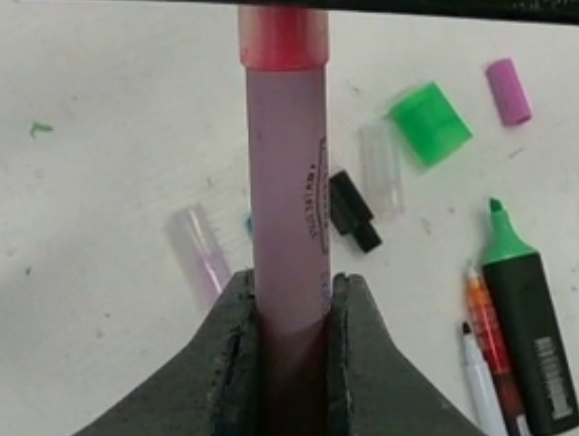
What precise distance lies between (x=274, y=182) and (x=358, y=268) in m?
0.220

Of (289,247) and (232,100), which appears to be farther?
(232,100)

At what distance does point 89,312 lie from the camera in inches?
11.53

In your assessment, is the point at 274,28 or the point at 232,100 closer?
the point at 274,28

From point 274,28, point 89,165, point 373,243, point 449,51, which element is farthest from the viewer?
point 449,51

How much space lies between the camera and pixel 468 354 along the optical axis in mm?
334

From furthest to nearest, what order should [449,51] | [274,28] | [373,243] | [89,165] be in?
[449,51]
[373,243]
[89,165]
[274,28]

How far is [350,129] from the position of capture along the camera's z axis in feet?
1.136

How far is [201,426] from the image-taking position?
0.285ft

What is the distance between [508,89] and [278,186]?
287 millimetres

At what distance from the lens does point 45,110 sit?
305 millimetres

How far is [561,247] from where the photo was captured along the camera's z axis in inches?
14.47

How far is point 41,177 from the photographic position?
0.299 m

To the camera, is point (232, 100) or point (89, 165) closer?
point (89, 165)

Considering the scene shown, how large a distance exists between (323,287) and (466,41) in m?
0.287

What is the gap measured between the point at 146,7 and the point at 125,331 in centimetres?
12.8

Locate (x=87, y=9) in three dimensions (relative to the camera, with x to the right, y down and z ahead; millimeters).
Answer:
(-78, -81, 320)

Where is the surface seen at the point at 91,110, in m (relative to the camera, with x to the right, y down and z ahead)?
(-0.073, -0.040, 0.311)

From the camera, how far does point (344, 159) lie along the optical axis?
34.2cm

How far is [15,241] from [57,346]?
0.127ft

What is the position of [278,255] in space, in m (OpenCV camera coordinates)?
(-0.001, 0.005, 0.118)

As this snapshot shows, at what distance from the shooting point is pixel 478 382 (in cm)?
33.0

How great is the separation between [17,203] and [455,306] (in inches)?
6.90
